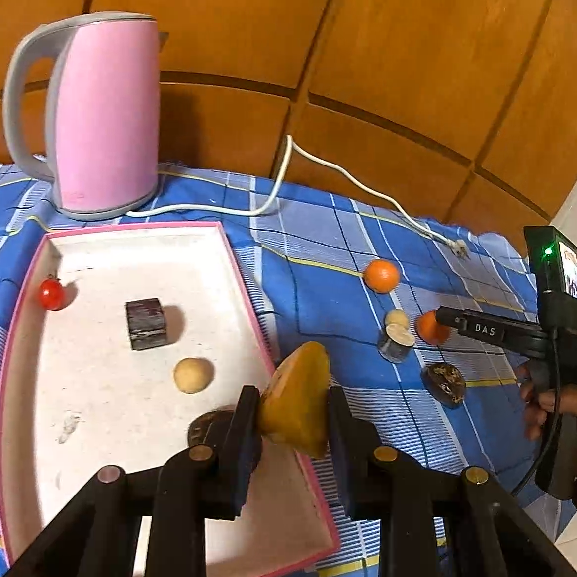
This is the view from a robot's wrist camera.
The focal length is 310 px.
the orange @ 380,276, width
Approx. 40 mm
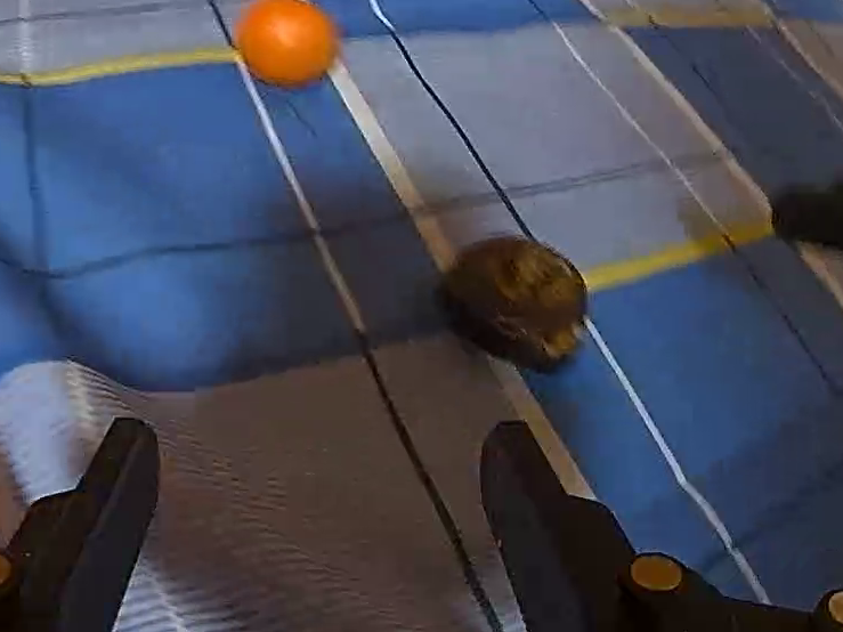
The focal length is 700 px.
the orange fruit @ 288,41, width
Approx. 41 mm
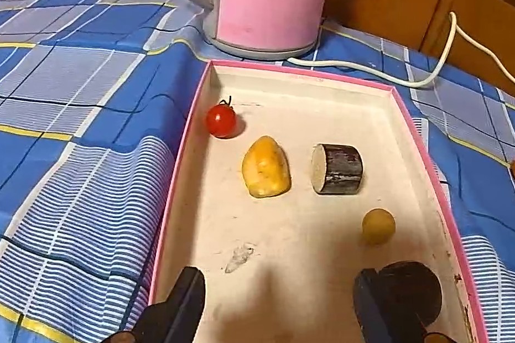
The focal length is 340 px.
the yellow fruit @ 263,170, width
Approx. 32 mm
